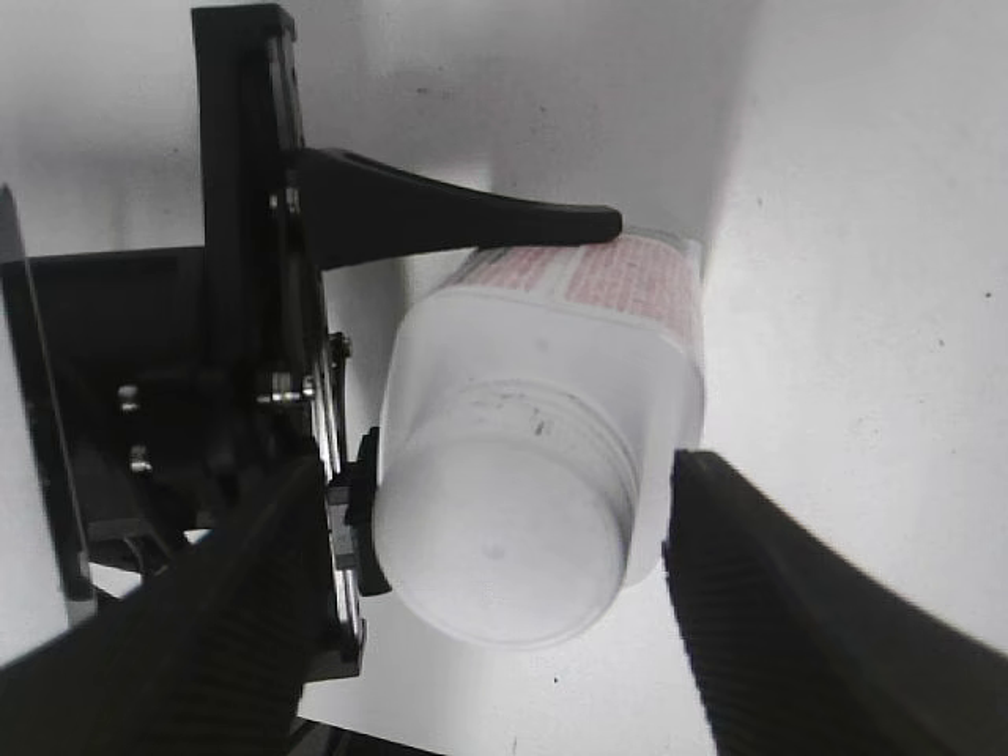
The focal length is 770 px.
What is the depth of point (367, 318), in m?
0.24
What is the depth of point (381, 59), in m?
0.21
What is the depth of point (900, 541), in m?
0.23
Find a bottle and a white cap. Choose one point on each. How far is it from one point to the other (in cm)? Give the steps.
Bottle: at (544, 392), depth ≈ 11.6 cm
White cap: at (501, 507), depth ≈ 10.5 cm
Gap across the image ≈ 1.6 cm
Depth gap = 11.6 - 10.5 = 1.1 cm
Straight-line distance = sqrt(gap across the image^2 + depth gap^2) = sqrt(1.6^2 + 1.1^2) = 1.9 cm
